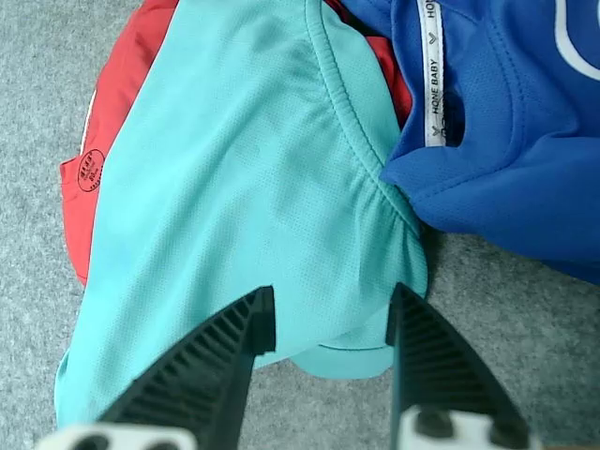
What's the camera depth reading for the red shirt at <113, 123>? Answer in millimeters. Tell me briefly.
The distance between the lens and the red shirt at <113, 123> is 254mm.
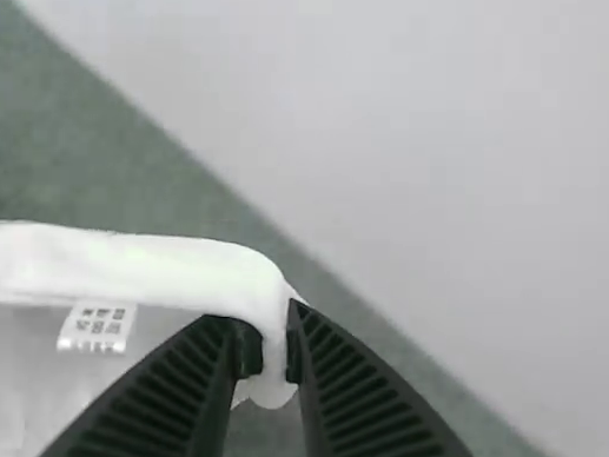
What's the camera depth reading for point <38, 197>? Answer in millimeters. Tell me briefly.
The distance between the lens and point <38, 197> is 429mm.
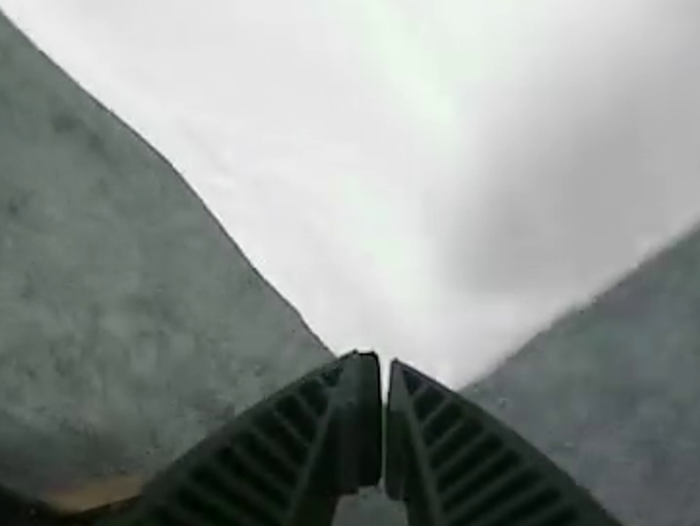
What's the camera depth reading for the white shirt at <384, 63>? Answer in millimeters. Tell me briefly.
The distance between the lens and the white shirt at <384, 63> is 168mm.
